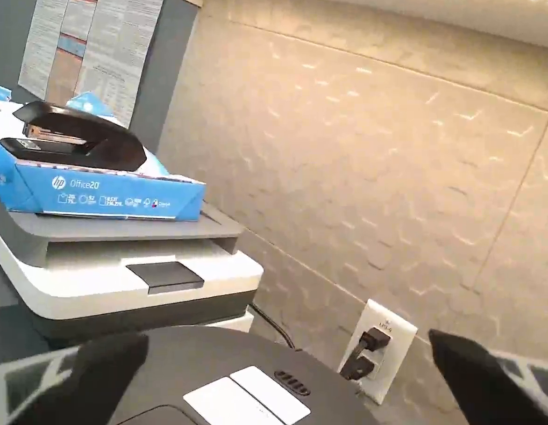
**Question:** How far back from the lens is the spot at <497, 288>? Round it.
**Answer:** 49 centimetres.

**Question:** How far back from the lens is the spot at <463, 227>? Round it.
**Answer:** 52 centimetres.

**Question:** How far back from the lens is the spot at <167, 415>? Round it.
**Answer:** 24 centimetres.

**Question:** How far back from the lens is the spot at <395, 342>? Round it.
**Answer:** 56 centimetres.

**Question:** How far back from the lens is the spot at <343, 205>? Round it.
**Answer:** 62 centimetres.

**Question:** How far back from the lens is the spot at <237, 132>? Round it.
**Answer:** 75 centimetres.

